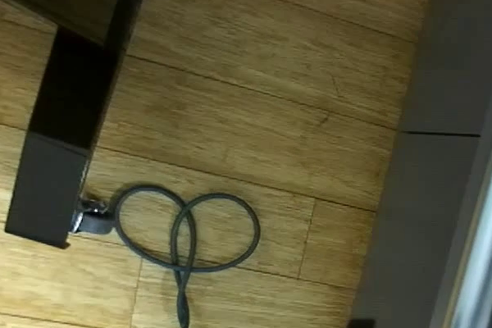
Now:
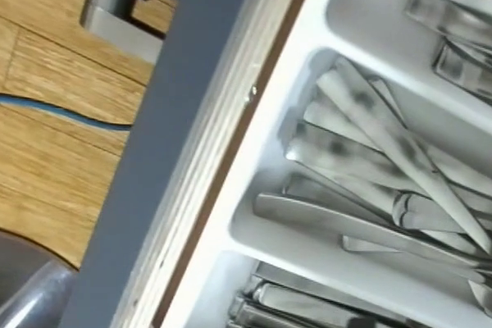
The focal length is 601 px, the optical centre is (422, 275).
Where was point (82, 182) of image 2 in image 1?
out of view
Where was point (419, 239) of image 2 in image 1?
out of view
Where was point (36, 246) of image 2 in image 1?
out of view
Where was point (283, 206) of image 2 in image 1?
out of view
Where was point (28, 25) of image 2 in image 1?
out of view
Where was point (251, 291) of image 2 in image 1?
out of view
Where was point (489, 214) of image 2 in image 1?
out of view
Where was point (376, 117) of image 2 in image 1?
out of view
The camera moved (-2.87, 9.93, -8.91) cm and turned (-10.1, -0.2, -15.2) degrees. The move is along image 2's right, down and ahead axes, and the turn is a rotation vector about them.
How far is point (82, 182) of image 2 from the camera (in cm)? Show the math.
Same point in image 1: out of view, so can't triangulate
Depth ≈ 105.6 cm
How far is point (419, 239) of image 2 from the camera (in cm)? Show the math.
Same point in image 1: out of view, so can't triangulate
Depth ≈ 36.8 cm
